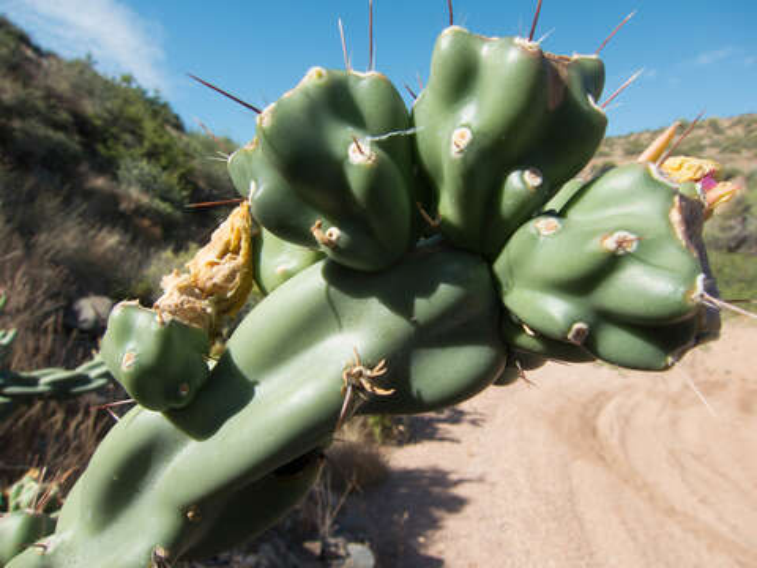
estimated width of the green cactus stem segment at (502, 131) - 3.2 centimetres
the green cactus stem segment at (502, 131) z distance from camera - 9.7 centimetres
